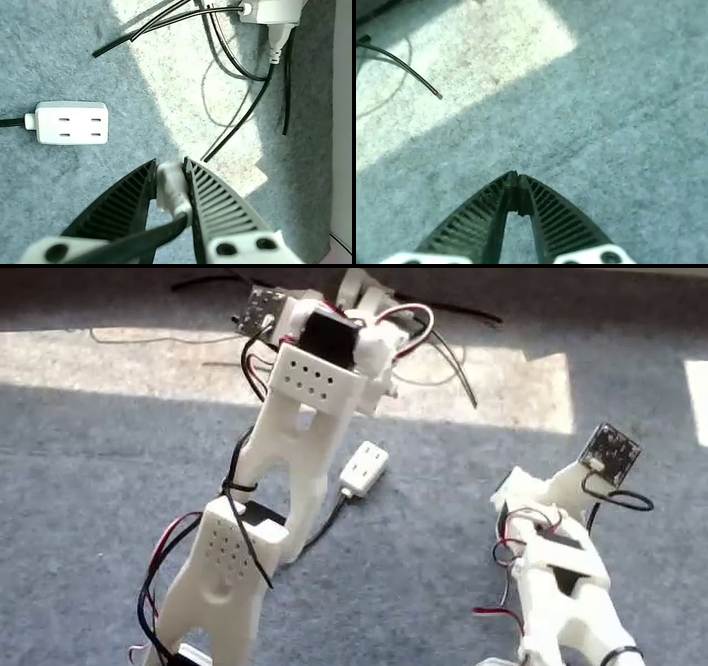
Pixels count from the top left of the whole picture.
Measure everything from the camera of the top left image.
(1) How far should the jaws open to grab the white outlet block near (72, 122)? A rough figure will do. Tell me briefly.
Solution: My estimate is 4 centimetres.
(2) What's the depth to the white plug near (169, 190)? A rough figure will do. Tell me briefly.
Solution: Its depth is about 12 centimetres.
(3) How far does the white outlet block near (72, 122) lie from the point of view of this shot? A rough figure will do. Tell me briefly.
Solution: Its depth is about 20 centimetres.
